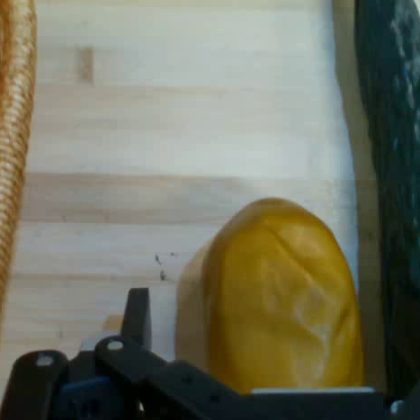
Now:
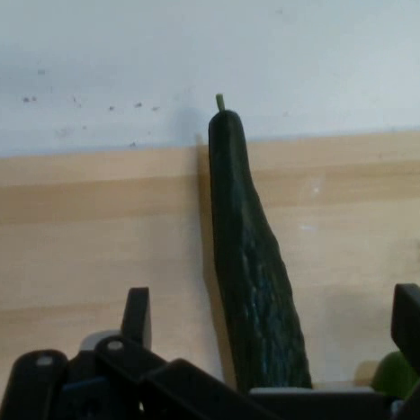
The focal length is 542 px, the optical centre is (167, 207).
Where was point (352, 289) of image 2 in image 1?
out of view
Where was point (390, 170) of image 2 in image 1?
out of view
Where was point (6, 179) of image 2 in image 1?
out of view
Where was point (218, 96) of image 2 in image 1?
out of view
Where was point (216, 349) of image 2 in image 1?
[343, 140]
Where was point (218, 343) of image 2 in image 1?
[346, 135]
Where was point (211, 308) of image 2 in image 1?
[339, 104]
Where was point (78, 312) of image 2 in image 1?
[200, 95]
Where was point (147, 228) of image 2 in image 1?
[274, 25]
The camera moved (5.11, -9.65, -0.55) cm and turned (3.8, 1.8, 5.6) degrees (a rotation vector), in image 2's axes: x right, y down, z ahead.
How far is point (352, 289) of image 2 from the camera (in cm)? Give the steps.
In image 1: out of view, so can't triangulate
Depth ≈ 29.9 cm
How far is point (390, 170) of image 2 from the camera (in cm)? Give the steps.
In image 1: out of view, so can't triangulate
Depth ≈ 33.1 cm
